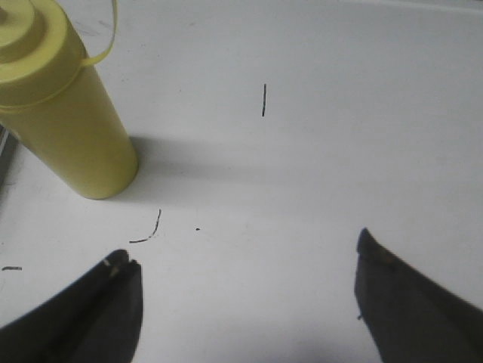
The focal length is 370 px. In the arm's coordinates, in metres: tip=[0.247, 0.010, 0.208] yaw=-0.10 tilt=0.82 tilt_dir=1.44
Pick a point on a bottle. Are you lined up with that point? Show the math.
Bottle: at (56, 106)
Where the gripper would land if lowered straight down: (242, 325)
Offset right in the image ≈ -0.099 m
Offset up in the image ≈ 0.100 m
Image right, in the arm's axes = (cos(yaw), sin(yaw)) = (cos(-0.10), sin(-0.10)) = (0.995, -0.100)
Image up, in the arm's axes = (-sin(yaw), cos(yaw)) = (0.100, 0.995)
Move = offset right · image right + offset up · image up = -0.099 · (0.995, -0.100) + 0.100 · (0.100, 0.995) = (-0.089, 0.109) m
Target = tip + move = (0.247, 0.010) + (-0.089, 0.109) = (0.158, 0.119) m
Length of the move = √((-0.089)² + 0.109²) = 0.141 m
Lined up (within 0.02 m)? 0.141 ≥ 0.02, so no
